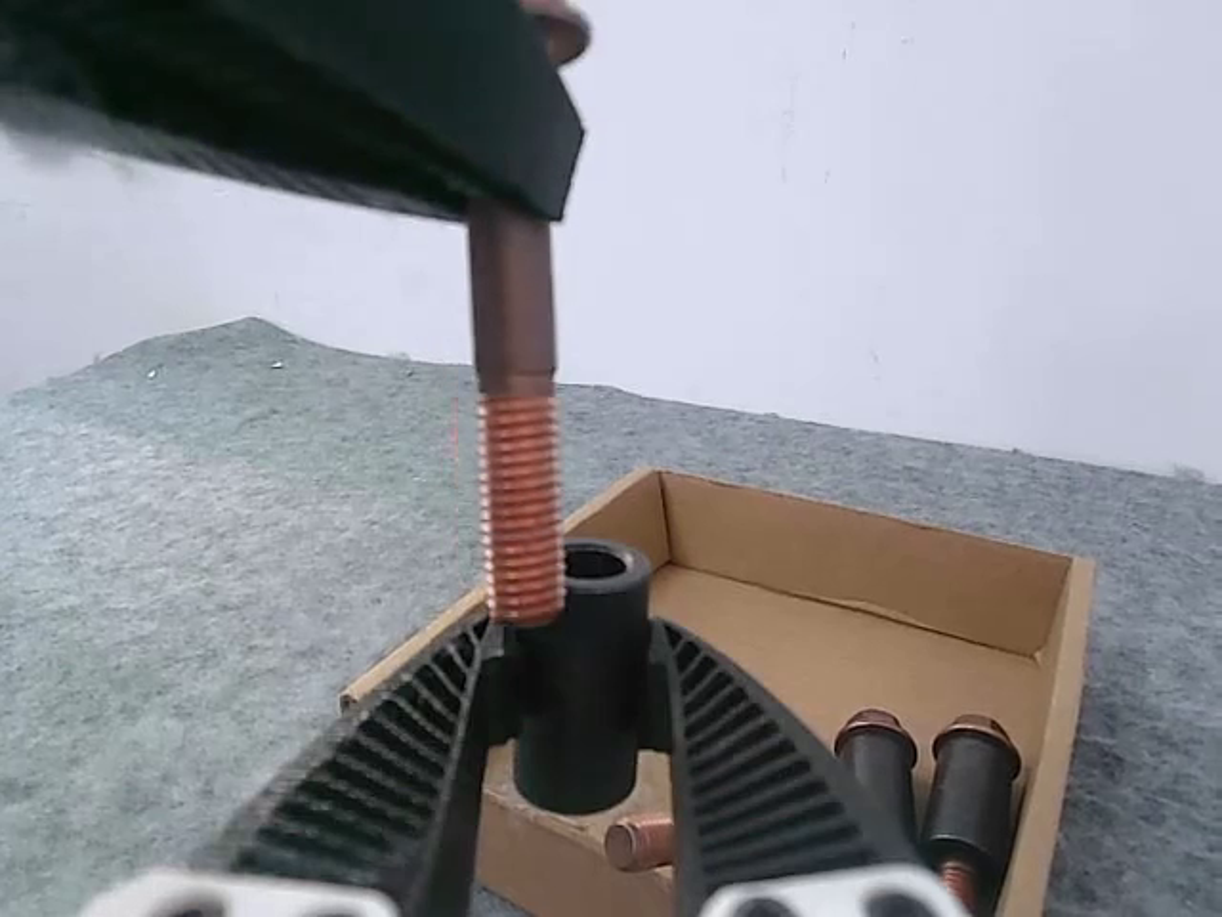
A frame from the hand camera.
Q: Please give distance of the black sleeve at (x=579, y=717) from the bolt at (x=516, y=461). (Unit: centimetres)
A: Best guess: 3.6 centimetres.
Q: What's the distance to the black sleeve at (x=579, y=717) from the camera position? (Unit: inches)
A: The camera is 4.3 inches from the black sleeve at (x=579, y=717).
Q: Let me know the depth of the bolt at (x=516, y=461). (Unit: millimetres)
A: About 96 millimetres from the camera.
